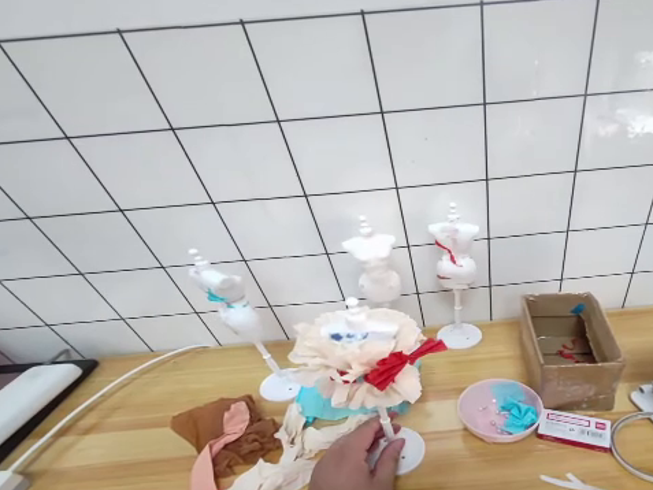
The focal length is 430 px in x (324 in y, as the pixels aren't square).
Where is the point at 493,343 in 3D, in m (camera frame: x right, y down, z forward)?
(0.234, 0.185, 0.554)

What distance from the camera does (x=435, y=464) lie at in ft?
1.288

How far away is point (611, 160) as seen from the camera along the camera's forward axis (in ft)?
1.364

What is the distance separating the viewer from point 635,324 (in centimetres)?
53.9

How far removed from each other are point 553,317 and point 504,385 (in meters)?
0.137

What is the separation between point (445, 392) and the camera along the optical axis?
479mm

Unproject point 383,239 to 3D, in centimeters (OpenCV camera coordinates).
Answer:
(6.3, -0.6, 45.5)

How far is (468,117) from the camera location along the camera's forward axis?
0.417m

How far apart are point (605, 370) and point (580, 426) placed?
85 millimetres

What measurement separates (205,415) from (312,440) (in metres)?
0.130

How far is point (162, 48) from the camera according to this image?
43.7 cm

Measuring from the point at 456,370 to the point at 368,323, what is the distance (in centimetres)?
28.6

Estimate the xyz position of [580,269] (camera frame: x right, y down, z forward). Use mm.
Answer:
(385, 48, 576)

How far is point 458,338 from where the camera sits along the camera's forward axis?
1.836 feet

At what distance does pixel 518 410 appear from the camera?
409mm

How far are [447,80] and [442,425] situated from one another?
1.530ft

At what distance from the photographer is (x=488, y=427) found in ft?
1.335
